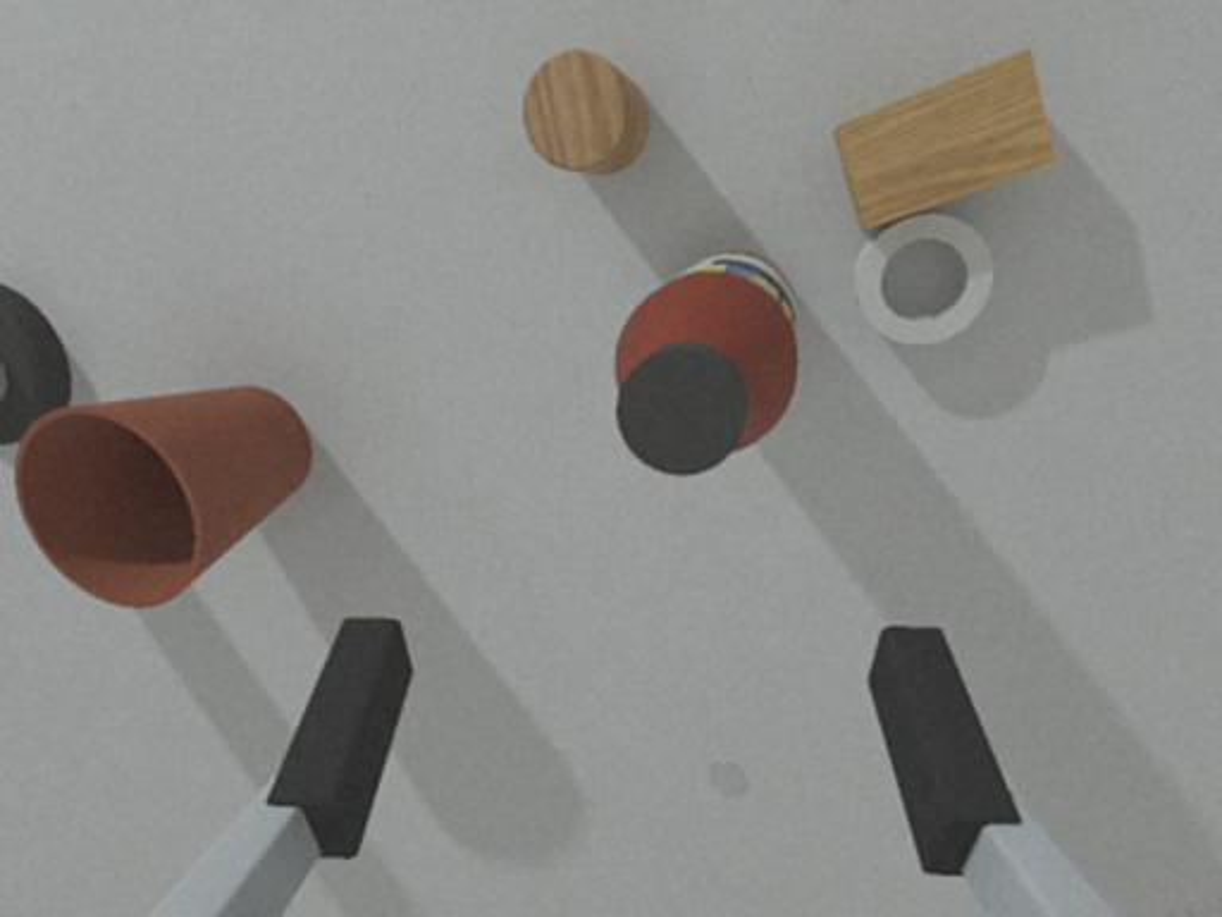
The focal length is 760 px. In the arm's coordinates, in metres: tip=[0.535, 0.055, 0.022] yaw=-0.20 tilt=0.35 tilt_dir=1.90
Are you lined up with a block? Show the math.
Block: at (946, 142)
Spot straight below the gripper: (705, 454)
Gap right in the image: about 0.072 m
Gap up in the image: about 0.090 m
Image right, in the arm's axes = (cos(yaw), sin(yaw)) = (cos(-0.20), sin(-0.20)) = (0.980, -0.199)
Image up, in the arm's axes = (-sin(yaw), cos(yaw)) = (0.199, 0.980)
Move = gap right * image right + gap up * image up = 0.072 * (0.980, -0.199) + 0.090 * (0.199, 0.980) = (0.088, 0.074) m
New position = tip + move = (0.535, 0.055) + (0.088, 0.074) = (0.623, 0.129) m
Length of the move = sqrt(0.088^2 + 0.074^2) = 0.115 m
Lined up (within 0.02 m)? 0.115 >= 0.02, so no
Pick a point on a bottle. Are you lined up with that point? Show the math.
Bottle: at (695, 380)
Spot straight below the gripper: (705, 454)
Gap right in the image: about 0.001 m
Gap up in the image: about 0.032 m
Image right, in the arm's axes = (cos(yaw), sin(yaw)) = (cos(-0.20), sin(-0.20)) = (0.980, -0.199)
Image up, in the arm's axes = (-sin(yaw), cos(yaw)) = (0.199, 0.980)
Move = gap right * image right + gap up * image up = 0.001 * (0.980, -0.199) + 0.032 * (0.199, 0.980) = (0.007, 0.031) m
New position = tip + move = (0.535, 0.055) + (0.007, 0.031) = (0.542, 0.086) m
Length of the move = sqrt(0.007^2 + 0.031^2) = 0.032 m
Lined up (within 0.02 m)? 0.032 >= 0.02, so no
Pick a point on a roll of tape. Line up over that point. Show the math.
Roll of tape: at (958, 299)
Spot straight below the gripper: (705, 454)
Gap right in the image: about 0.086 m
Gap up in the image: about 0.034 m
Image right, in the arm's axes = (cos(yaw), sin(yaw)) = (cos(-0.20), sin(-0.20)) = (0.980, -0.199)
Image up, in the arm's axes = (-sin(yaw), cos(yaw)) = (0.199, 0.980)
Move = gap right * image right + gap up * image up = 0.086 * (0.980, -0.199) + 0.034 * (0.199, 0.980) = (0.091, 0.016) m
New position = tip + move = (0.535, 0.055) + (0.091, 0.016) = (0.626, 0.071) m
Length of the move = sqrt(0.091^2 + 0.016^2) = 0.092 m
Already lined up (within 0.02 m)? 0.092 >= 0.02, so no
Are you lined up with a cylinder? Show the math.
Cylinder: at (585, 113)
Spot straight below the gripper: (705, 454)
Gap right in the image: about -0.056 m
Gap up in the image: about 0.102 m
Image right, in the arm's axes = (cos(yaw), sin(yaw)) = (cos(-0.20), sin(-0.20)) = (0.980, -0.199)
Image up, in the arm's axes = (-sin(yaw), cos(yaw)) = (0.199, 0.980)
Move = gap right * image right + gap up * image up = -0.056 * (0.980, -0.199) + 0.102 * (0.199, 0.980) = (-0.035, 0.111) m
New position = tip + move = (0.535, 0.055) + (-0.035, 0.111) = (0.500, 0.166) m
Length of the move = sqrt((-0.035)^2 + 0.111^2) = 0.116 m
Lined up (within 0.02 m)? 0.116 >= 0.02, so no
